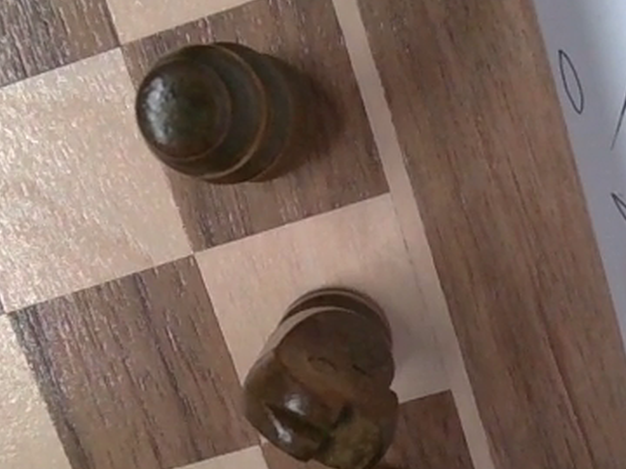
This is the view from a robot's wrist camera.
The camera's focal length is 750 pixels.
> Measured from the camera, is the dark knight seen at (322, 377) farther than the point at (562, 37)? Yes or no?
No.
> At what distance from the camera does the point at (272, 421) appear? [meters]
0.075 m.
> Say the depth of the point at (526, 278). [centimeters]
10.6 cm.
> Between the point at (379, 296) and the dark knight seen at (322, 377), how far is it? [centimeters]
3.3 cm.
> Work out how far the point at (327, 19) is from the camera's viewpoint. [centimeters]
10.4 cm.
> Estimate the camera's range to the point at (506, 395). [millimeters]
109 mm.
